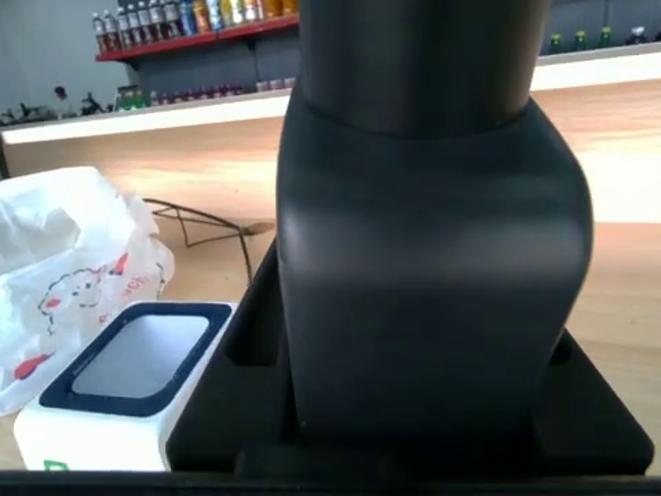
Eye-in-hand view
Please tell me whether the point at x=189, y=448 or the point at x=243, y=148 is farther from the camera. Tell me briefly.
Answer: Probably the point at x=243, y=148.
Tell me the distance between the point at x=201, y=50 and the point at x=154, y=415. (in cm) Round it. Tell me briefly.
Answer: Approximately 258cm.
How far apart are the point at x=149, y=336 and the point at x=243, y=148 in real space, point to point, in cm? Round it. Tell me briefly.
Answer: Estimated: 41cm.
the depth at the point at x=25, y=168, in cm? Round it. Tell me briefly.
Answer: Around 74cm.
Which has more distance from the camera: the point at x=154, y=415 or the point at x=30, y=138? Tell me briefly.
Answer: The point at x=30, y=138, I'd say.
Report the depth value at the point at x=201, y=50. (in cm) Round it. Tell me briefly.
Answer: Its depth is about 246cm.
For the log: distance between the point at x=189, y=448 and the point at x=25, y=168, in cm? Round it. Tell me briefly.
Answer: About 83cm apart.
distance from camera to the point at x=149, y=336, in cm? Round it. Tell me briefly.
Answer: Looks like 29cm.
